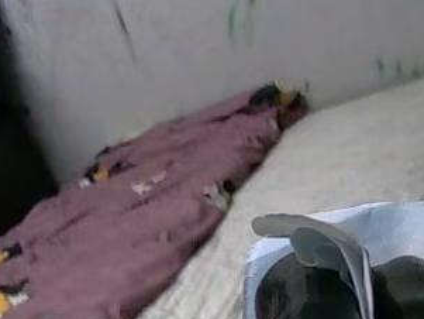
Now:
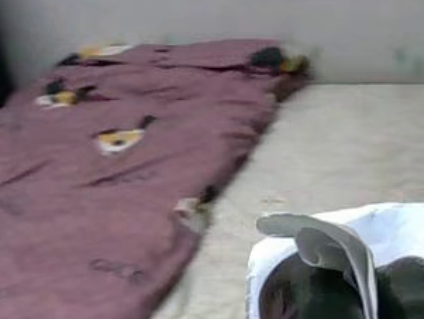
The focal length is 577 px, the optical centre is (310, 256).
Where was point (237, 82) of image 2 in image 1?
[241, 120]
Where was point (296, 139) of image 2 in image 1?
[300, 141]
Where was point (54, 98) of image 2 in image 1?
[92, 178]
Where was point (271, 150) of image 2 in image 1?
[279, 153]
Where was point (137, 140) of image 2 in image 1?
[163, 176]
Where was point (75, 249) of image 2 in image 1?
[118, 241]
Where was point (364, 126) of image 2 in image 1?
[357, 117]
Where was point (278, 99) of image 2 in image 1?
[279, 126]
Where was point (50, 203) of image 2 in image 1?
[95, 229]
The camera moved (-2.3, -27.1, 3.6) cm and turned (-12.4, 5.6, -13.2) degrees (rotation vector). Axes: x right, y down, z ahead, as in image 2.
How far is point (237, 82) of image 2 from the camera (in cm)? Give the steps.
In image 1: (241, 120)
Lens distortion: small
With the camera's turn undone = (241, 120) rotated by (12.4, -5.6, 13.2) degrees = (227, -44)
Disparity in y = -44 - 82 = -126 px
Pixels from centre = -44 - 256 = -300 px
Depth = (focal length * move down - pixels from centre * move ahead) / disparity = (577 * (-27.1) - (-300) * 3.6) / (-126) = (-15636.7 - (-1080)) / (-126) = -14556.7 / (-126) = 115.5 cm
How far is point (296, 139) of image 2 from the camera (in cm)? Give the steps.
In image 1: (300, 141)
Lens distortion: small
With the camera's turn undone = (300, 141) rotated by (12.4, -5.6, 13.2) degrees = (285, -3)
Disparity in y = -3 - 139 = -142 px
Pixels from centre = -3 - 256 = -259 px
Depth = (focal length * move down - pixels from centre * move ahead) / disparity = (577 * (-27.1) - (-259) * 3.6) / (-142) = (-15636.7 - (-932.4)) / (-142) = -14704.3 / (-142) = 103.6 cm
